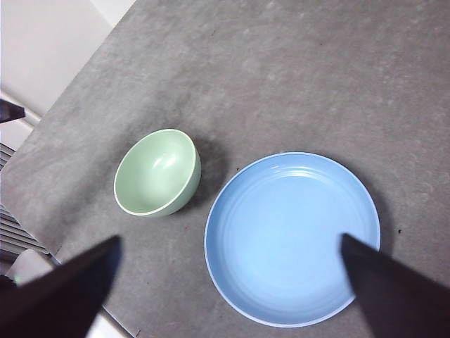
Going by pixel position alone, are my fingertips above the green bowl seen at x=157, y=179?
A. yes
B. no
B
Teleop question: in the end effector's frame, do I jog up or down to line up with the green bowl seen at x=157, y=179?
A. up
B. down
B
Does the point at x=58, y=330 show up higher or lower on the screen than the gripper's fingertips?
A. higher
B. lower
B
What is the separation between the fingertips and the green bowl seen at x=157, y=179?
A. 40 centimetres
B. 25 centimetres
A
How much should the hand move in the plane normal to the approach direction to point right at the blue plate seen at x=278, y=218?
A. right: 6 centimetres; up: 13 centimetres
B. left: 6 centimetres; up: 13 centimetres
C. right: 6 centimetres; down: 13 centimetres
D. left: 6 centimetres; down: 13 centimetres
C
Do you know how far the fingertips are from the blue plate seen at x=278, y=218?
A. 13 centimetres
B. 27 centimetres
B
